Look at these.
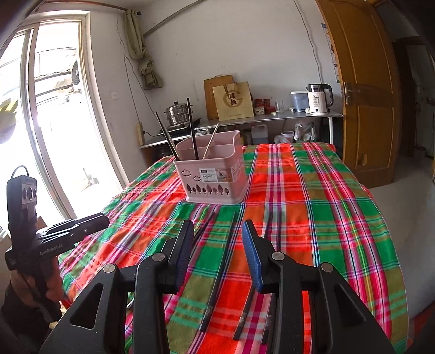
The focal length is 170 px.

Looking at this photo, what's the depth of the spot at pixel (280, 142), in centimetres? 145.0 cm
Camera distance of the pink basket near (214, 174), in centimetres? 34.6 cm
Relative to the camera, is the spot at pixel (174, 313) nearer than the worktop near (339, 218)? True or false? true
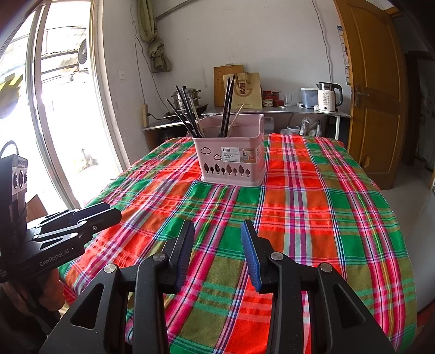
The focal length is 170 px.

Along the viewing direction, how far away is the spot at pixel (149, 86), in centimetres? 142.6 cm
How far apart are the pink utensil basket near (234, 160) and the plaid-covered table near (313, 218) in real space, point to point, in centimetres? 19.2 cm
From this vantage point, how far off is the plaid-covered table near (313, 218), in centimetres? 24.5 cm
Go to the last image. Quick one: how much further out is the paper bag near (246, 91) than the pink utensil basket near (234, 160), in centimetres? 90.6 cm
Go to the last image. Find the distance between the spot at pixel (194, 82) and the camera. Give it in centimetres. 156.7 cm
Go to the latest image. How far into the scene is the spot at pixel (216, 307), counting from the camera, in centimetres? 15.5 cm
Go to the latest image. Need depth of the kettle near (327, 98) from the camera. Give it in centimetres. 90.4 cm
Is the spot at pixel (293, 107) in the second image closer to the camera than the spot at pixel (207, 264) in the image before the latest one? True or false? false
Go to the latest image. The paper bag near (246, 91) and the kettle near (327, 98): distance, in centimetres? 67.8 cm
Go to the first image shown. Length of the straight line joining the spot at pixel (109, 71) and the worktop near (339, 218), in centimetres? 184.6 cm
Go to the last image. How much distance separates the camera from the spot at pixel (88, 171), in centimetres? 276.4 cm
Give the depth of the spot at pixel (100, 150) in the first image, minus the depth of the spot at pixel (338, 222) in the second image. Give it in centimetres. 106.1 cm
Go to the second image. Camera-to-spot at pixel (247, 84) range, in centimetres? 121.5 cm
